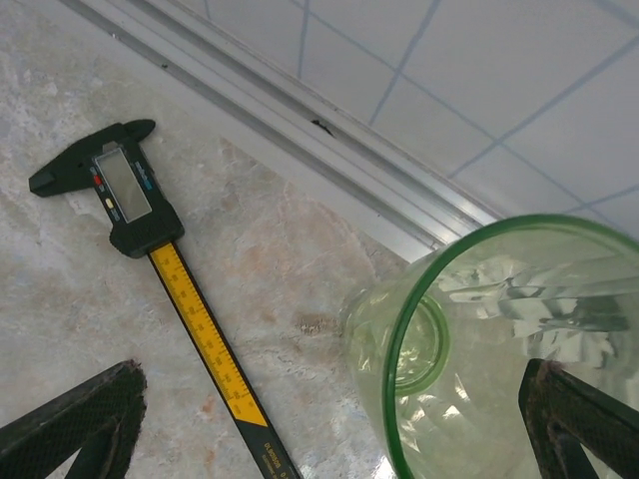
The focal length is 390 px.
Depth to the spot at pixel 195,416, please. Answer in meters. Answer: 0.204
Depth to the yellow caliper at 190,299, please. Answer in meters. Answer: 0.207
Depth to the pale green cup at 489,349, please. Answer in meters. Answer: 0.229
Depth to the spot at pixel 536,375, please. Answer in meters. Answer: 0.088
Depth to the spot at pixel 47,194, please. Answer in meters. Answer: 0.211
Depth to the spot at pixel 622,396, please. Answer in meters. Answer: 0.216
